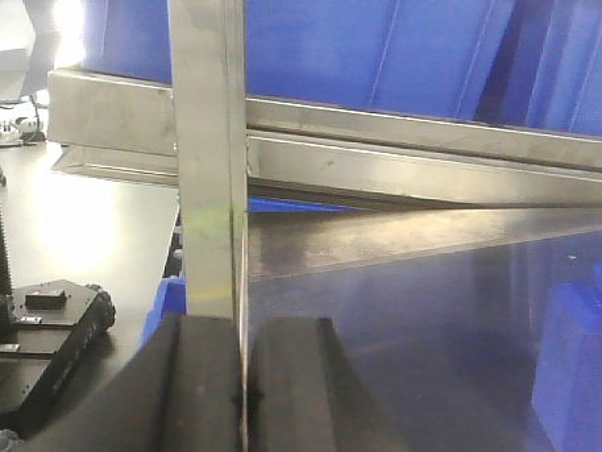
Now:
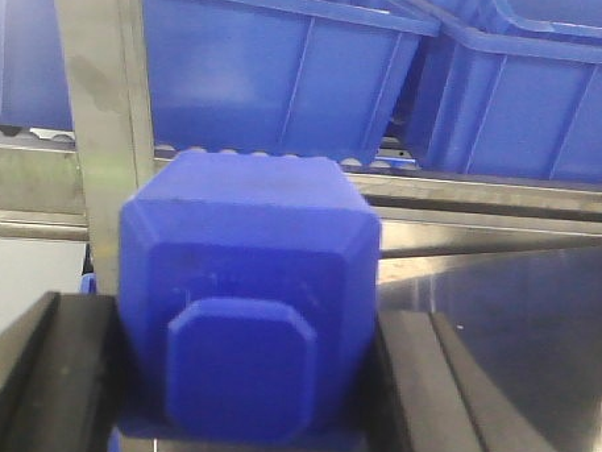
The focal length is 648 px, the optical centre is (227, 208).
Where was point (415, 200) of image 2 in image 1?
[516, 157]
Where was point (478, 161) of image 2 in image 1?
[583, 120]
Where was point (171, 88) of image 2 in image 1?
[264, 38]
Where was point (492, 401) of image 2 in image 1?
on the gripper
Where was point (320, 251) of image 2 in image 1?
moved
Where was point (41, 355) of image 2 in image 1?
on the gripper
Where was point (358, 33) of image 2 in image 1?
out of view
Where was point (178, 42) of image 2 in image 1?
out of view
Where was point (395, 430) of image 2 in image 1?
on the gripper
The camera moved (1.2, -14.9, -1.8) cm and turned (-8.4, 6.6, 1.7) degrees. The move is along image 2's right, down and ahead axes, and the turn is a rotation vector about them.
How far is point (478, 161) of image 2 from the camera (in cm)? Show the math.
Match in image 1: (583, 120)
Lens distortion: small
With the camera's turn undone = (583, 120) rotated by (8.4, -6.6, -1.7) degrees = (496, 19)
Parallax in y = 19 - 161 = -142 px
Pixels from centre = 19 - 208 = -189 px
Depth = (focal length * move down - pixels from centre * move ahead) / parallax = (648 * (-14.9) - (-189) * (-1.8)) / (-142) = (-9655.2 - 340.2) / (-142) = -9995.4 / (-142) = 70.4 cm
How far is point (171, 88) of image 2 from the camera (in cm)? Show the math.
Match in image 1: (264, 38)
Lens distortion: small
With the camera's turn undone = (264, 38) rotated by (8.4, -6.6, -1.7) degrees = (182, -69)
Parallax in y = -69 - 88 = -157 px
Pixels from centre = -69 - 208 = -277 px
Depth = (focal length * move down - pixels from centre * move ahead) / parallax = (648 * (-14.9) - (-277) * (-1.8)) / (-157) = (-9655.2 - 498.6) / (-157) = -10153.8 / (-157) = 64.7 cm
